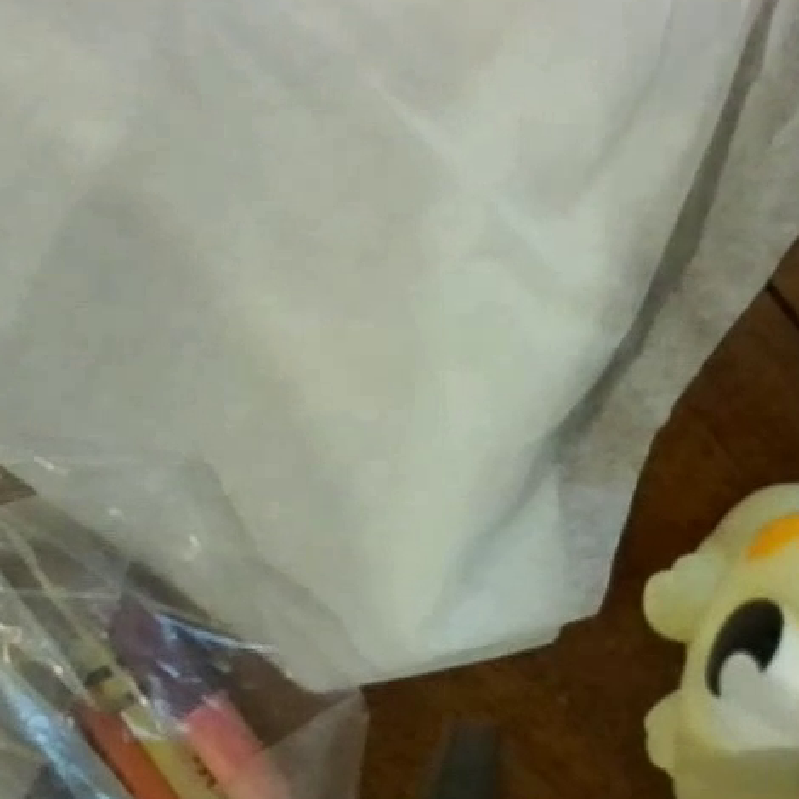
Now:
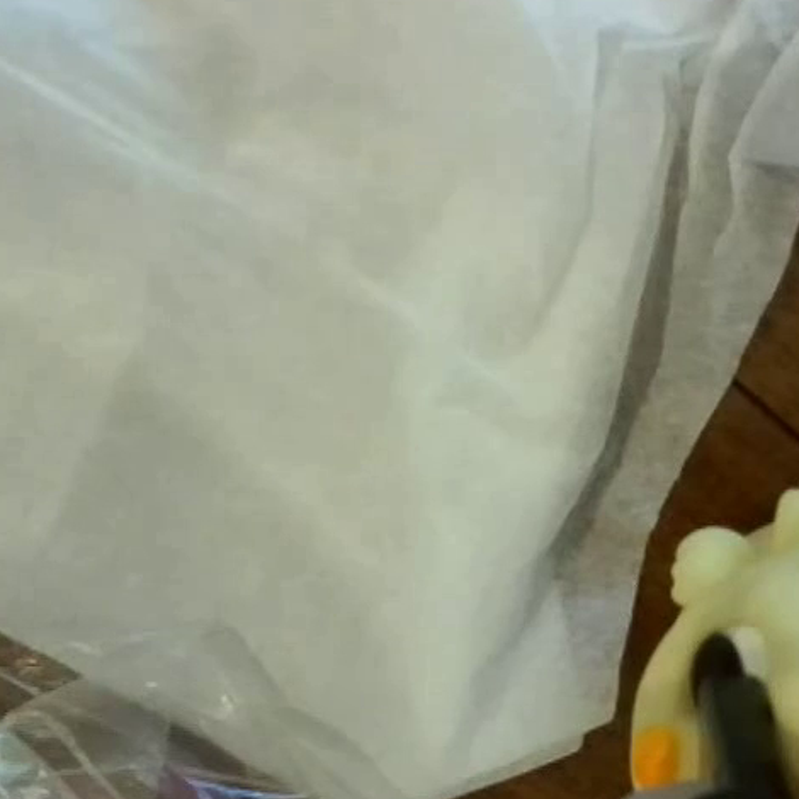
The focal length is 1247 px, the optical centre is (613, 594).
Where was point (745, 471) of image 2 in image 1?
[765, 381]
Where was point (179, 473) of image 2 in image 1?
[173, 291]
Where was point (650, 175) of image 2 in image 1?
[726, 46]
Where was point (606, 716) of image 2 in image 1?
[590, 610]
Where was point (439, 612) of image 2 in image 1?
[435, 477]
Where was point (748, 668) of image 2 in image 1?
moved
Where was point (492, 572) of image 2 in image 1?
[497, 442]
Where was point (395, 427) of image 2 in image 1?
[416, 274]
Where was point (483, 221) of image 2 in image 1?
[544, 67]
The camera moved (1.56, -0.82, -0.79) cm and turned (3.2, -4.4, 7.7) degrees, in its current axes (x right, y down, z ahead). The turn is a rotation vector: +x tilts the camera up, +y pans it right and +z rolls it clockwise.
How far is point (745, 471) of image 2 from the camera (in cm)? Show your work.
Same point in image 1: (765, 381)
Lens distortion: small
Corrected for the turn = (765, 381) rotated by (-3.2, 4.4, -7.7) degrees = (836, 425)
Disparity in x = 836 - 745 = 91 px
Pixels from centre = 836 - 613 = 223 px
Depth = (focal length * move right - pixels from centre * move ahead) / disparity = (1247 * 1.56 - 223 * (-0.79)) / 91 = (1945.32 - (-176.17)) / 91 = 2121.49 / 91 = 23.3 cm
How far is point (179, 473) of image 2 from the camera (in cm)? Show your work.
Same point in image 1: (173, 291)
Lens distortion: small
Corrected for the turn = (173, 291) rotated by (-3.2, 4.4, -7.7) degrees = (251, 423)
Disparity in x = 251 - 179 = 72 px
Pixels from centre = 251 - 613 = -362 px
Depth = (focal length * move right - pixels from centre * move ahead) / disparity = (1247 * 1.56 - (-362) * (-0.79)) / 72 = (1945.32 - 285.98) / 72 = 1659.34 / 72 = 23.0 cm
